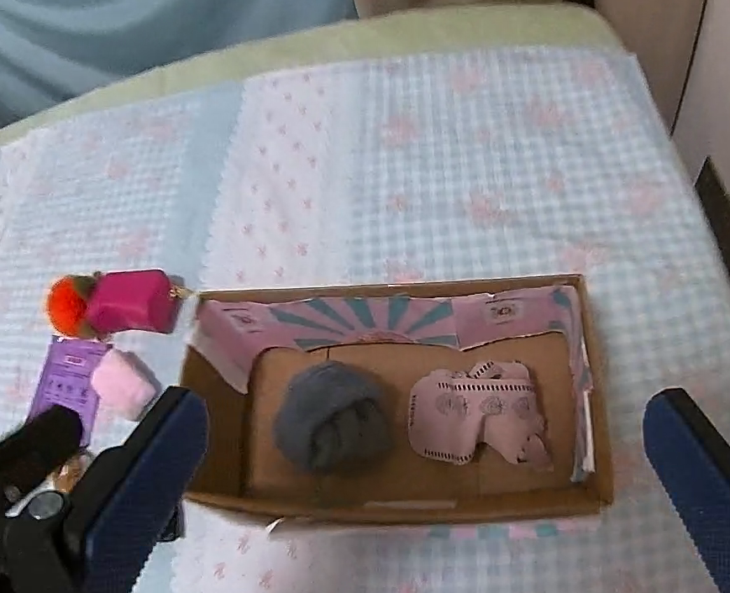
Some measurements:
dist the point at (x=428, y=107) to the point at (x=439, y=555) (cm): 47.6
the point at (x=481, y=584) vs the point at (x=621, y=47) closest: point at (x=481, y=584)
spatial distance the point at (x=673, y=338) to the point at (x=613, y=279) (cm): 7.9
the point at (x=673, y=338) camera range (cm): 39.3
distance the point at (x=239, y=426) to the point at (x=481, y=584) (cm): 24.1
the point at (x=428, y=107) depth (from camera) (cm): 58.0
